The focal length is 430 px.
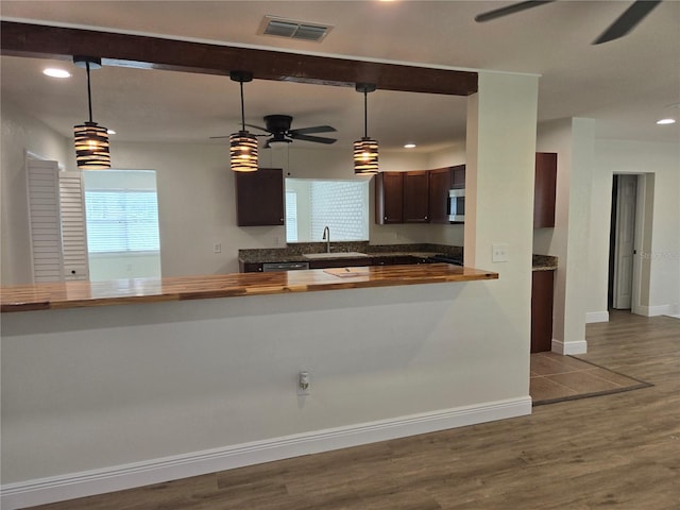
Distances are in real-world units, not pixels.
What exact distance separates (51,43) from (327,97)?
194 cm

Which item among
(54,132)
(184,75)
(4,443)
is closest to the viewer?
(4,443)

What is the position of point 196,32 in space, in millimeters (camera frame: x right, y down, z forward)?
(-770, -1191, 2318)

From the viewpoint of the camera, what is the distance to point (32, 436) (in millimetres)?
2258

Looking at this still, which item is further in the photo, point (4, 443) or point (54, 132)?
point (54, 132)

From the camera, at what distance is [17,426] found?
2.23 metres

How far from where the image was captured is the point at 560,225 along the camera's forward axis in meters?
4.59

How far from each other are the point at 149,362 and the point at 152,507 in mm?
731

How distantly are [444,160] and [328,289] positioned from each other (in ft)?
14.3

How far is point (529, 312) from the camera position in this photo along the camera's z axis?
323 centimetres

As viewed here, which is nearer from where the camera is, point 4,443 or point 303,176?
point 4,443

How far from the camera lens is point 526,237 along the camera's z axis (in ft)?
10.5

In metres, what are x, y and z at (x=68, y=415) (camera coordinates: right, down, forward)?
(-1.44, 0.85, 2.30)

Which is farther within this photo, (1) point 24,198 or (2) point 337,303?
(1) point 24,198

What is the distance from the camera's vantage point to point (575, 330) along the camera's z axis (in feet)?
15.3

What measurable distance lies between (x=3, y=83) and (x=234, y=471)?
121 inches

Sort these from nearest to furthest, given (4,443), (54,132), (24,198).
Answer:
(4,443) < (24,198) < (54,132)

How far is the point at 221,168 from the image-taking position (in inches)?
227

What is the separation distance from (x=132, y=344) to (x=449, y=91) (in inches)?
101

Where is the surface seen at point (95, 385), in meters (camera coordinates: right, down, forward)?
(-1.32, 0.70, 2.33)

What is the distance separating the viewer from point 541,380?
3842 mm

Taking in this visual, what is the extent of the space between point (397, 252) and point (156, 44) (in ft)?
15.8

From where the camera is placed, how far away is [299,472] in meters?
2.54
